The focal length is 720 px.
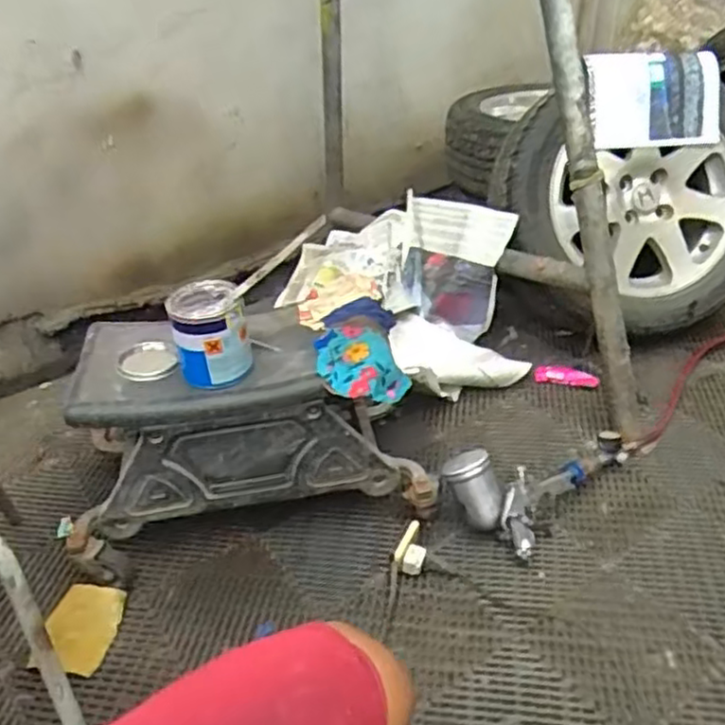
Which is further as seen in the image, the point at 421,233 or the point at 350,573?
the point at 421,233

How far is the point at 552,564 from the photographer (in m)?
1.104

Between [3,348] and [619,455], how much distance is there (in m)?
1.417

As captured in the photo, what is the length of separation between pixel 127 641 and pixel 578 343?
112.1 centimetres

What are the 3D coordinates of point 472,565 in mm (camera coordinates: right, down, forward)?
(172, 317, 1117)

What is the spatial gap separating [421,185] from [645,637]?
4.886ft

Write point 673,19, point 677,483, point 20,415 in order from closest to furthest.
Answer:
1. point 677,483
2. point 20,415
3. point 673,19

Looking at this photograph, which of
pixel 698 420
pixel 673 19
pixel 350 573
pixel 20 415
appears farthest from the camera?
pixel 673 19

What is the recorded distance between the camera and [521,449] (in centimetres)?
133.2

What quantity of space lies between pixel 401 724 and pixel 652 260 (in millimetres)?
1210

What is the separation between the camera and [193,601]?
109.4 cm

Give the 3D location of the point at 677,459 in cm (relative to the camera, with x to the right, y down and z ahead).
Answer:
(56.2, 17.3, 127.8)

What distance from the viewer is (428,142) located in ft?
6.759

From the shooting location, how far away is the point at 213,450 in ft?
3.429

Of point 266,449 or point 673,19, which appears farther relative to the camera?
point 673,19

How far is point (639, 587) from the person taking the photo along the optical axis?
1.068 metres

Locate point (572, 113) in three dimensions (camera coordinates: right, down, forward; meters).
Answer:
(0.339, -0.404, 1.158)

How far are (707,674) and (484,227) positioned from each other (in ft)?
2.867

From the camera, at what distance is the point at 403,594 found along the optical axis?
1.079 meters

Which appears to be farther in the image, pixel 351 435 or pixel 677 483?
pixel 677 483

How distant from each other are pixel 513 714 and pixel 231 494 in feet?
1.638

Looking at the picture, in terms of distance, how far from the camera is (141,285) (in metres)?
1.854

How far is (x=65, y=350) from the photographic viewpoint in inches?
69.18
